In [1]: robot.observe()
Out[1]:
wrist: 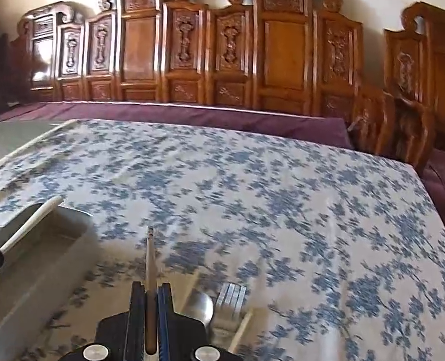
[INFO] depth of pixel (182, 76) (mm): 1418
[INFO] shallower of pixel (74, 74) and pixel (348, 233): pixel (348, 233)
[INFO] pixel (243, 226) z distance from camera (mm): 438
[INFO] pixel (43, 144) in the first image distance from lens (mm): 706
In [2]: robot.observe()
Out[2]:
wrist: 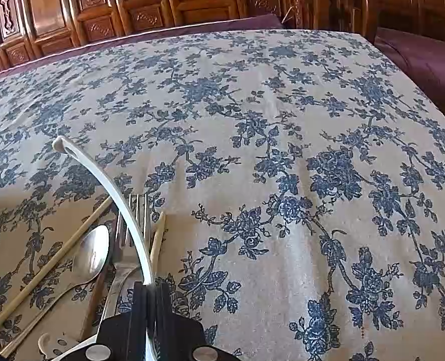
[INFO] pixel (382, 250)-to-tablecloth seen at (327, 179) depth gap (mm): 55
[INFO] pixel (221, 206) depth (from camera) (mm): 234
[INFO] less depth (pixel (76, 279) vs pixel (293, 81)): pixel (76, 279)
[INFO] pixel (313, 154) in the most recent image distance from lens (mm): 275
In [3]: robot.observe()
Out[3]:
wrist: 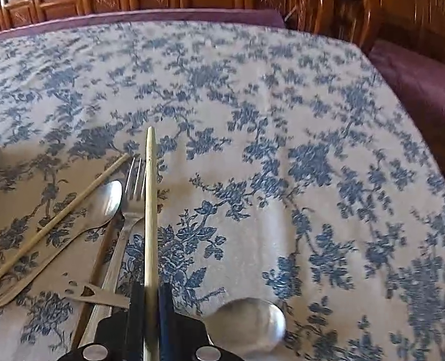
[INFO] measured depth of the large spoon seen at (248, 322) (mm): 186
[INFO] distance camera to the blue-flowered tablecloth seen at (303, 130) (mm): 353
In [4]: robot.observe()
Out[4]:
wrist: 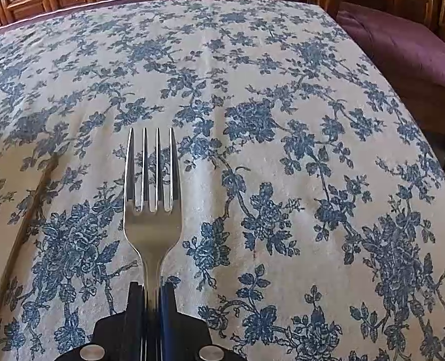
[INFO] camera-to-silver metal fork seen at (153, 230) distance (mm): 140
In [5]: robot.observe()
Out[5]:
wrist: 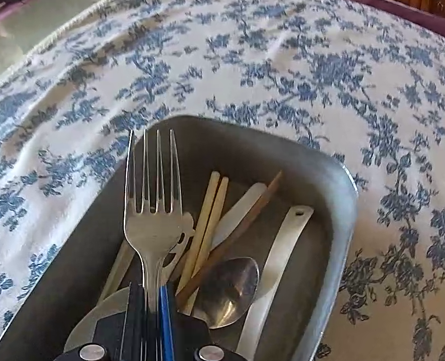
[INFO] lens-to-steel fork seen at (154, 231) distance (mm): 136
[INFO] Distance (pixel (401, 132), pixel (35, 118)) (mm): 362
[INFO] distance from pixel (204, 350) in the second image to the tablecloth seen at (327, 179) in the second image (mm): 200
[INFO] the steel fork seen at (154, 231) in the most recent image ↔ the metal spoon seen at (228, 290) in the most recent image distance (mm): 52
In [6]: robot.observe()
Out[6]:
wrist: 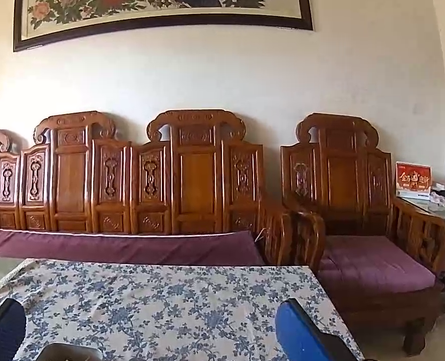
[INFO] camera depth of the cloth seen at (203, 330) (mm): 637
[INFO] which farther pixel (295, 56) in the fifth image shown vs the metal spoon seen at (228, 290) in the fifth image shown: pixel (295, 56) in the fifth image shown
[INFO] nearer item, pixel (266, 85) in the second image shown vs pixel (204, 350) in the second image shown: pixel (204, 350) in the second image shown
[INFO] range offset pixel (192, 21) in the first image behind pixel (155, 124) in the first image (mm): 530
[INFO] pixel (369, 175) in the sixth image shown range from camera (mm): 1650
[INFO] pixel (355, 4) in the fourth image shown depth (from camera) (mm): 982
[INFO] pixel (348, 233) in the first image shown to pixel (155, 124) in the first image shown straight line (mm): 571
